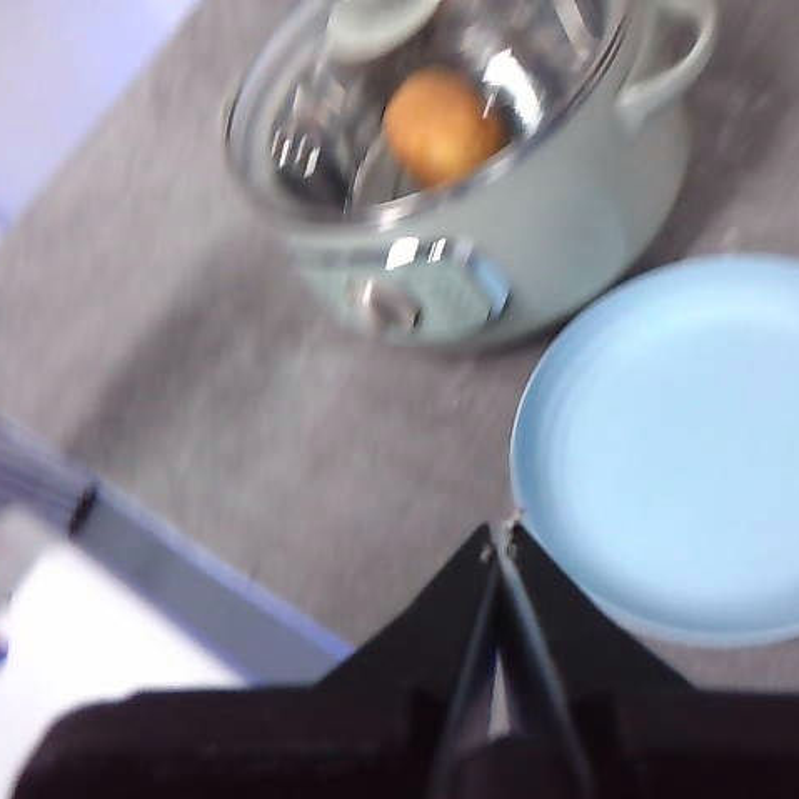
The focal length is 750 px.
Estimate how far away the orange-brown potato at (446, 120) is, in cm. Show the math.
Physical span: about 5.8 cm
Edges: (402, 165), (475, 92)
Apparent span = sqrt((475 - 402)^2 + (165 - 92)^2) = 103 px
Distance from the camera = focal length * physical span / apparent span = 750 * 5.8 / 103 = 42.2 cm
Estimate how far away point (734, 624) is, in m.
0.32
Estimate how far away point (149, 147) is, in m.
0.74
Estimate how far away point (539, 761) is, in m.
0.07
